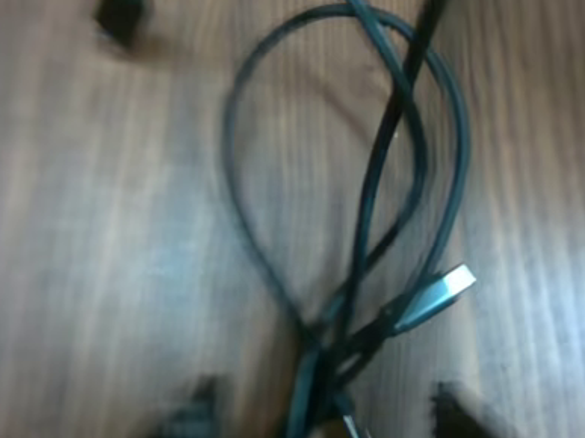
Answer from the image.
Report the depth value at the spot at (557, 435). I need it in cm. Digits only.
18.0
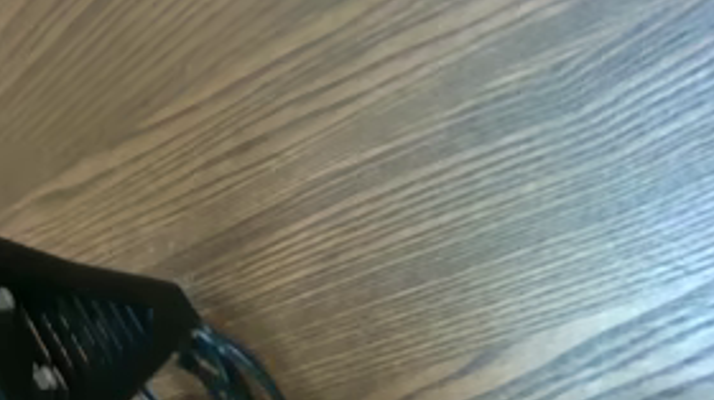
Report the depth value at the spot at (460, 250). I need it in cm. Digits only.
33.7
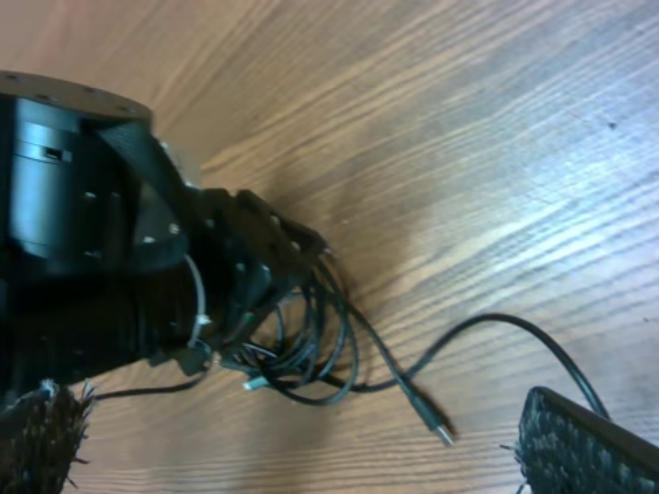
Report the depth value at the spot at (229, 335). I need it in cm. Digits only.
24.9
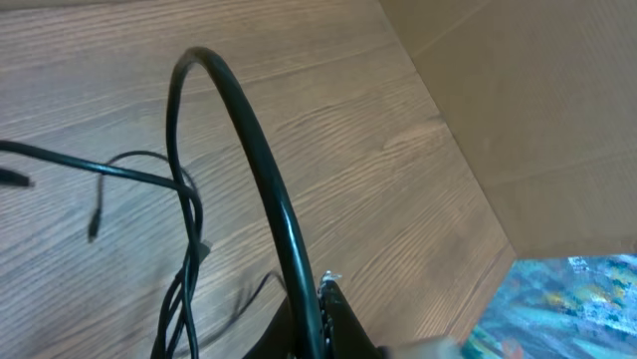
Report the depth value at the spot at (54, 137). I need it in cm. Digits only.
38.2
